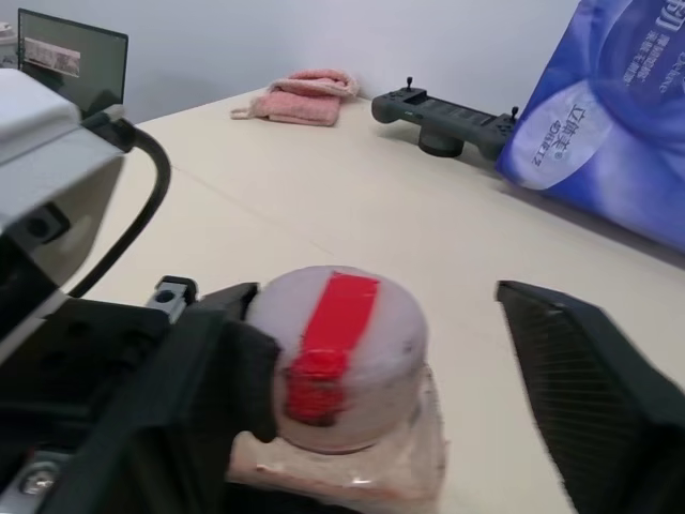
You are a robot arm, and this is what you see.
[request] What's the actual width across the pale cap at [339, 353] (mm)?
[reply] 33 millimetres wide.
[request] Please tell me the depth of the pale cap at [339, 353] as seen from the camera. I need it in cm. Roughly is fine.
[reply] I'd estimate 8 centimetres.
